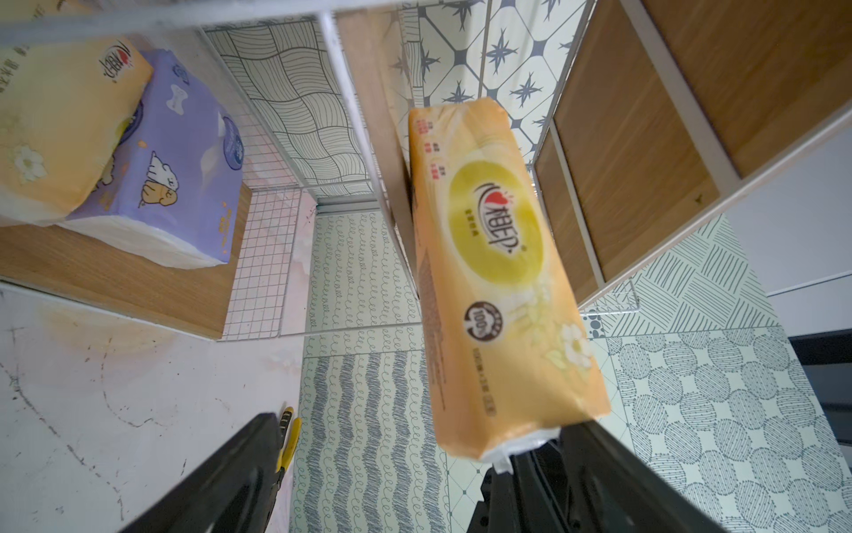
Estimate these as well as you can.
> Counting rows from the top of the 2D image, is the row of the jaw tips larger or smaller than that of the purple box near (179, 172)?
The row number is larger for the jaw tips.
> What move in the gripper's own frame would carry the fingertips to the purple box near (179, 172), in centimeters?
The gripper should go 18.0 centimetres left, 4.2 centimetres up and 16.6 centimetres forward.
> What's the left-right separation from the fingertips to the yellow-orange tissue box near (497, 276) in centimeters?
My estimate is 2.2 centimetres right.
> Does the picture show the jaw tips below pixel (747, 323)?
Yes.
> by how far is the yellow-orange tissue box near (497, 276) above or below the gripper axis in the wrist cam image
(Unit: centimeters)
That's 4.4 centimetres up, gripper frame.
